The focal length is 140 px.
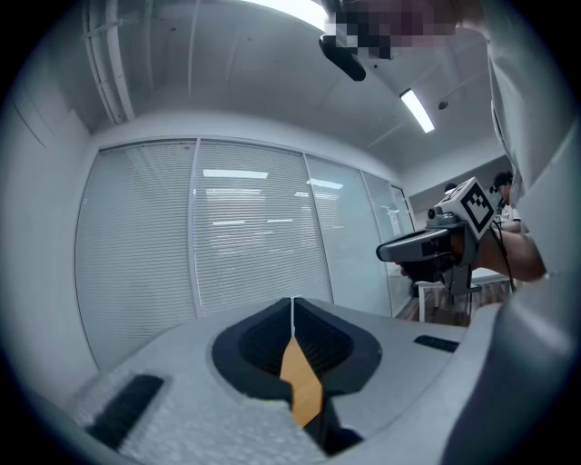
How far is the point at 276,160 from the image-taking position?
1202 mm

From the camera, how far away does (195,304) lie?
70.7 cm

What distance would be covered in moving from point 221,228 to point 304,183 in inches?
33.44

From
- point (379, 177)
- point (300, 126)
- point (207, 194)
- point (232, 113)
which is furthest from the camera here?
point (379, 177)

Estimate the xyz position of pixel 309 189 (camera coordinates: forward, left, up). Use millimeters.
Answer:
(1290, -175, 423)

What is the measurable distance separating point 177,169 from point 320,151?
1.498 meters

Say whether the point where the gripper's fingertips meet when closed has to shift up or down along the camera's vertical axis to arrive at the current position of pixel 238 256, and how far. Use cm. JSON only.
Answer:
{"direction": "down", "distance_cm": 11.2}

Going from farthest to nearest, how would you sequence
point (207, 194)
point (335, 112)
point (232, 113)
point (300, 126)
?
point (335, 112), point (300, 126), point (232, 113), point (207, 194)

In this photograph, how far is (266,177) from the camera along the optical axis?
1.121m

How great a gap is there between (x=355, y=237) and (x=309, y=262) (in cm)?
67.0

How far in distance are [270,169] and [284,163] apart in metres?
0.177

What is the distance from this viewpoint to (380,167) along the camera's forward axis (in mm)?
2183

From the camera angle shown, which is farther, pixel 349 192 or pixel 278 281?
pixel 349 192

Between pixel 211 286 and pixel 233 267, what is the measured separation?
19.7 cm

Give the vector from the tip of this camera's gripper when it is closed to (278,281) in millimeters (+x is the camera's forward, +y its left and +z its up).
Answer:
(878, 104, -316)

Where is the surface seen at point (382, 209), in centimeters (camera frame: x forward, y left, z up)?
(185.5, -140.0, 35.9)

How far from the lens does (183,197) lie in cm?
80.6

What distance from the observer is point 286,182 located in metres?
1.197

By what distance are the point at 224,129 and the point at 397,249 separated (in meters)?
1.517

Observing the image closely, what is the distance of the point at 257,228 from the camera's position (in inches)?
39.54

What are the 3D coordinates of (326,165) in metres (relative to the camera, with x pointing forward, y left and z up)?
(1.486, -0.413, 0.787)

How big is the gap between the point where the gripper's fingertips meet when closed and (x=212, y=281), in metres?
0.904

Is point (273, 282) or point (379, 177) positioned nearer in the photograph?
point (273, 282)

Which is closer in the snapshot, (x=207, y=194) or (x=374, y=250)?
(x=207, y=194)

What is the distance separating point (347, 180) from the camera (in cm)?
159.8

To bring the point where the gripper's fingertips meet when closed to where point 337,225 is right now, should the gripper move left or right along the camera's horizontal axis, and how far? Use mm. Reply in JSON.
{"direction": "right", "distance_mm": 461}

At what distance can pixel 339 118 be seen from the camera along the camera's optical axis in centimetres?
183.6
